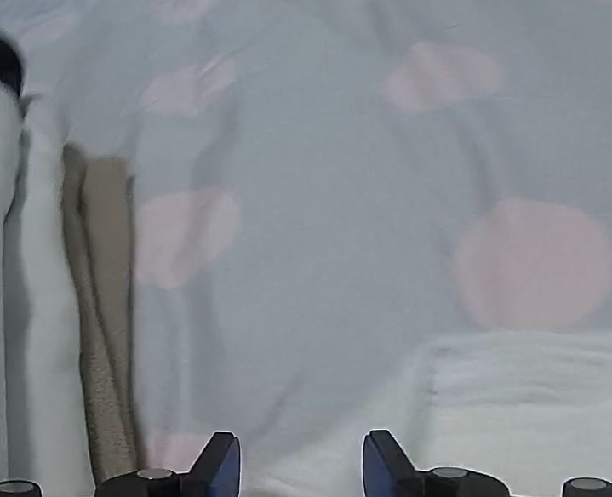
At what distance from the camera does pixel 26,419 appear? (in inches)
6.6 in.
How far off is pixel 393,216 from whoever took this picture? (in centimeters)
29.2 cm.
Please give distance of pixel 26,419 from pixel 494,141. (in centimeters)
25.2 cm.
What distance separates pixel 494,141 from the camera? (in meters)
0.312 m.
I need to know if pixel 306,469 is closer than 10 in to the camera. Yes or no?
Yes.
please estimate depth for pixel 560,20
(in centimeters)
37.9 cm.
